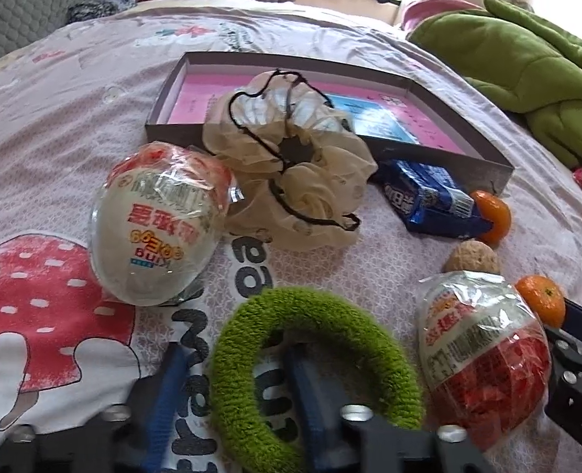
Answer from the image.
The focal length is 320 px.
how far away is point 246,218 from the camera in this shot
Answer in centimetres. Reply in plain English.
From the viewpoint of this photo, point 246,218 is 14.4 cm away.
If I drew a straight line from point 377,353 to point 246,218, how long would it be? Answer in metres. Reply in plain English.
Going straight from point 377,353 to point 246,218 covers 0.080 m.
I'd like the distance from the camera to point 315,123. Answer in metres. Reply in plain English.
From where the picture was taken, point 315,123 is about 0.164 m away.
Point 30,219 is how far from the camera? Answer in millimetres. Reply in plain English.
Point 30,219 has a depth from the camera of 141 mm.
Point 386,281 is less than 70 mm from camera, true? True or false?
False
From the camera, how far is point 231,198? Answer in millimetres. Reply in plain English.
The distance between the lens and point 231,198 is 147 mm.
